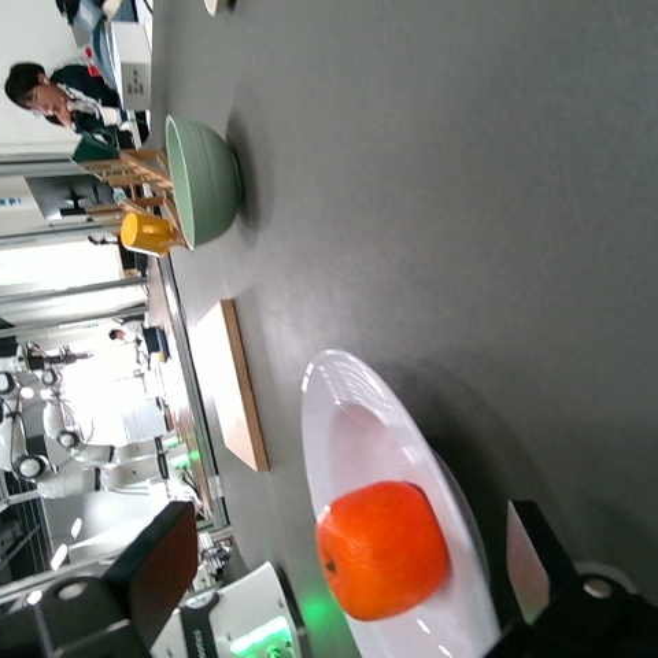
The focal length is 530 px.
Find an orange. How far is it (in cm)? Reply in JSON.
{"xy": [381, 549], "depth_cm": 25.7}
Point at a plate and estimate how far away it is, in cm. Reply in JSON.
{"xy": [361, 427], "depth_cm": 32.1}
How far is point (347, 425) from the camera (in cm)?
32.7
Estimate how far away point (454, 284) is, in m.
0.233
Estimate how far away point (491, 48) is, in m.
0.183
